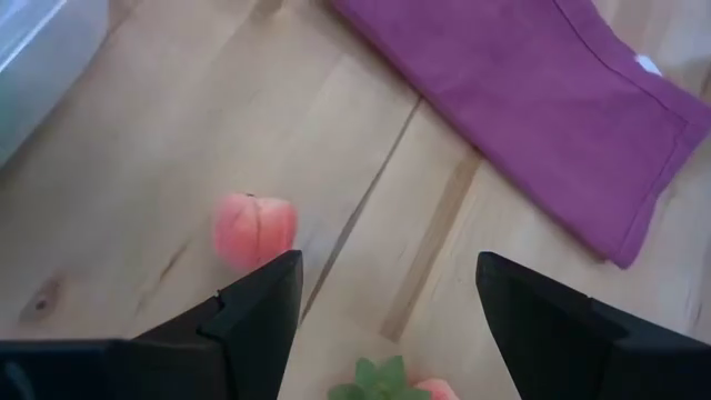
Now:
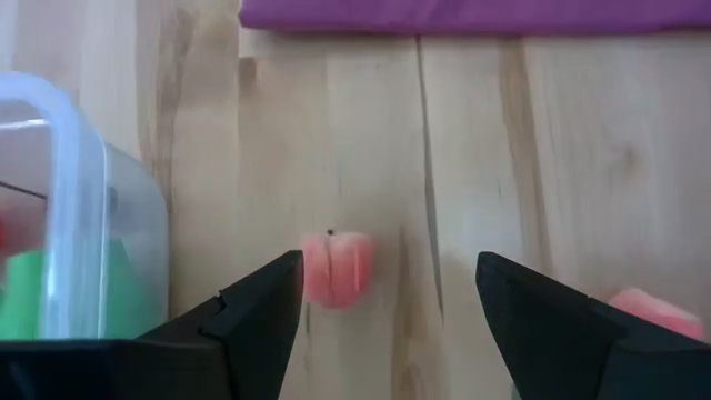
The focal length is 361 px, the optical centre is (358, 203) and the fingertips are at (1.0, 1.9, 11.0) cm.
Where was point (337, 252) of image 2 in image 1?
[267, 216]
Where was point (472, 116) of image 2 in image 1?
[418, 187]
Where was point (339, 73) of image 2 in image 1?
[346, 74]
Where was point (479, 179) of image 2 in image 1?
[393, 235]
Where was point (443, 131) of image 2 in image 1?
[392, 182]
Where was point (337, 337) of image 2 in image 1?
[193, 285]
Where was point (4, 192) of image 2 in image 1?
out of view
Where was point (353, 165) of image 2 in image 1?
[308, 154]
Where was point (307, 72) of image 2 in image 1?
[320, 50]
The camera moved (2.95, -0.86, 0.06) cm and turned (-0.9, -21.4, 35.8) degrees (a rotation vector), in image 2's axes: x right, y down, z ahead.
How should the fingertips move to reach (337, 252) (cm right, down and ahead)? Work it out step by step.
Same point in image 1: (267, 216)
Lens distortion: small
Without the rotation = (267, 216) rotated by (0.9, 21.4, -35.8) degrees = (418, 220)
Parallax in x = 418 − 337 = 81 px
Pixels from centre = 418 − 358 = 60 px
Depth = (focal length × move right − pixels from centre × move ahead) ÷ parallax = (361 × 2.95 − 60 × 0.06) ÷ 81 = (1064.95 − 3.6) ÷ 81 = 1061.35 ÷ 81 = 13.1 cm
Right of the camera = (x − centre x) × depth ÷ focal length = (337 − 358) × 13.1 ÷ 361 = -0.8 cm
Down from the camera = (y − centre y) × depth ÷ focal length = (252 − 203) × 13.1 ÷ 361 = 1.8 cm
From the fingertips = (right, down, depth) − fingertips = (-0.8, 1.8, 13.1) − (1.0, 1.9, 11.0) = (-1.8, -0.1, 2.1) cm
Between the fingers? no
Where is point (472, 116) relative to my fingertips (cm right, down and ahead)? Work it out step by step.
Same point in image 1: (418, 187)
Lens distortion: small
Without the rotation = (418, 187) rotated by (0.9, 21.4, -35.8) degrees = (537, 98)
Parallax in x = 537 − 472 = 65 px
Pixels from centre = 537 − 358 = 179 px
Depth = (focal length × move right − pixels from centre × move ahead) ÷ parallax = (361 × 2.95 − 179 × 0.06) ÷ 65 = (1064.95 − 10.74) ÷ 65 = 1054.21 ÷ 65 = 16.2 cm
Right of the camera = (x − centre x) × depth ÷ focal length = (472 − 358) × 16.2 ÷ 361 = 5.1 cm
Down from the camera = (y − centre y) × depth ÷ focal length = (116 − 203) × 16.2 ÷ 361 = -3.9 cm
From the fingertips = (right, down, depth) − fingertips = (5.1, -3.9, 16.2) − (1.0, 1.9, 11.0) = (4.1, -5.8, 5.2) cm
Between the fingers? no
